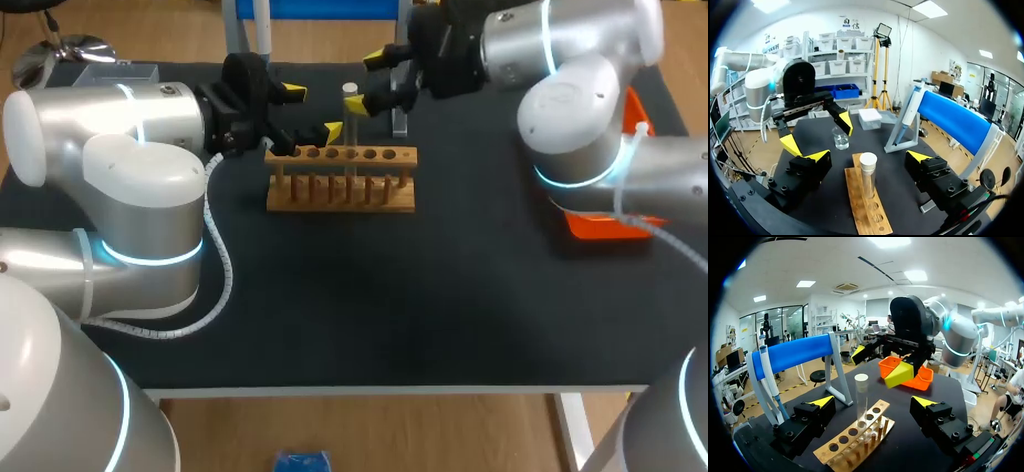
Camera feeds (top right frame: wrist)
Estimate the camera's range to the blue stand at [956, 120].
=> Maybe 166 mm.
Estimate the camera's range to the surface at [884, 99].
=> Maybe 2092 mm.
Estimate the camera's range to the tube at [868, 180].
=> Maybe 134 mm.
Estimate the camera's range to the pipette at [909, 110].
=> Maybe 280 mm.
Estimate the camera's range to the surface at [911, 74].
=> Maybe 2498 mm.
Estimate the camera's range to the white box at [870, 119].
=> Maybe 539 mm.
